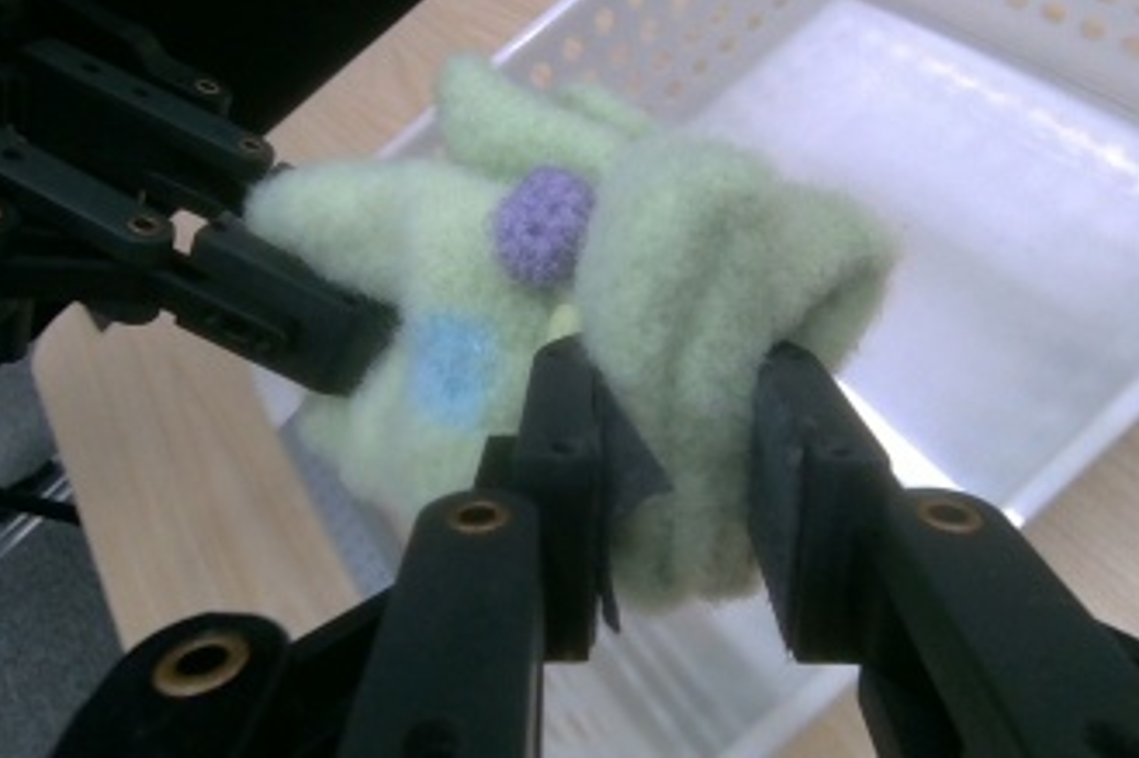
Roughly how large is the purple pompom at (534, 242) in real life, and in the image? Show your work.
Actual size ≈ 1.5 cm
Edges: (524, 282), (555, 169)
Size in pixels = √((555 - 524)² + (282 - 169)²) = 117 px
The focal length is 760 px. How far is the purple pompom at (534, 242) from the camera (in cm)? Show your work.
Depth = focal length · actual size / size in pixels = 760 · 1.5 / 117 = 9.7 cm
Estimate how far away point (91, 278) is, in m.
0.13
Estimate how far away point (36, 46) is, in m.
0.15
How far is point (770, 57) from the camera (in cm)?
32.5
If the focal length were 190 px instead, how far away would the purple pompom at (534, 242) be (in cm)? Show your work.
Depth = focal length · actual size / size in pixels = 190 · 1.5 / 117 = 2.4 cm
